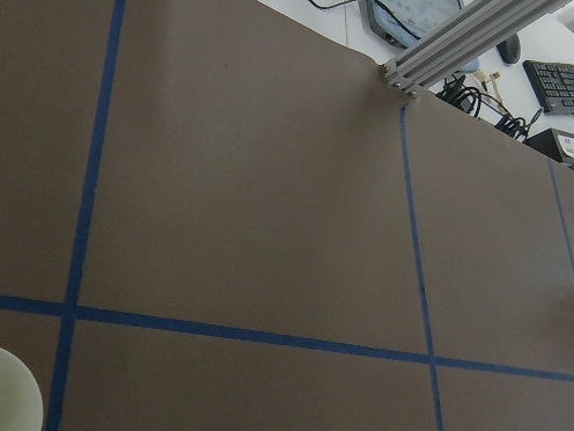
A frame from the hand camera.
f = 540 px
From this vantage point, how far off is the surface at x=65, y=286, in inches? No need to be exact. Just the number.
16

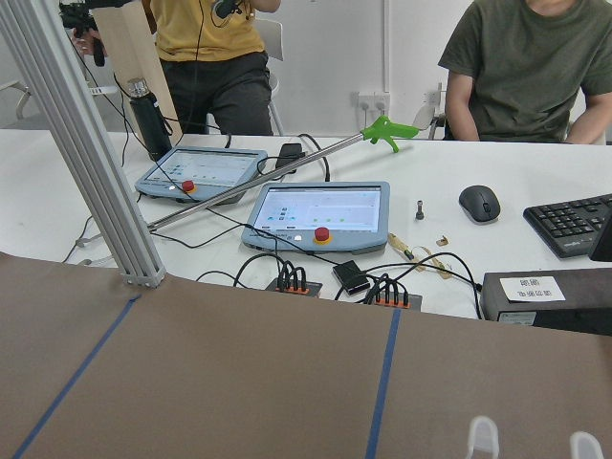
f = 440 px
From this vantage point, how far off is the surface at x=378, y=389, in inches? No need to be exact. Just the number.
21

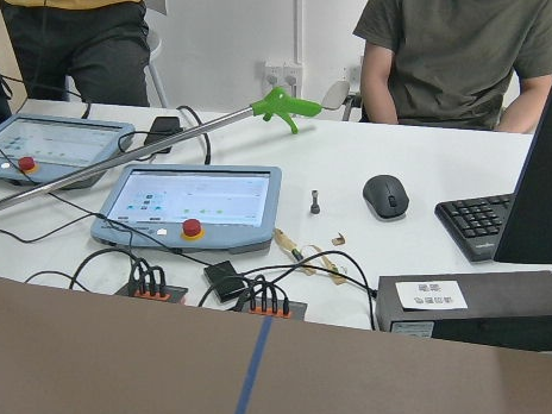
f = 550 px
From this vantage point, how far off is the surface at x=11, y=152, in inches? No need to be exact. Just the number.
43

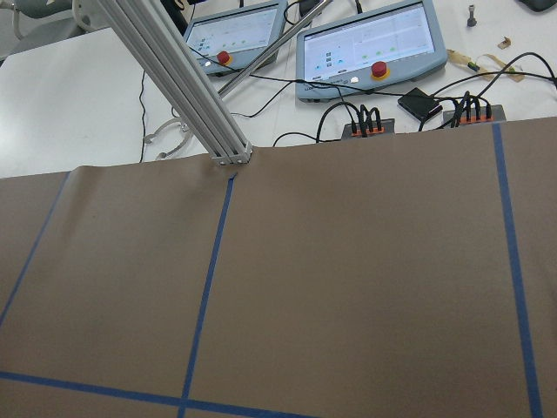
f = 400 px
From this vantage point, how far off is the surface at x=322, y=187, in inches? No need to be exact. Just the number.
24

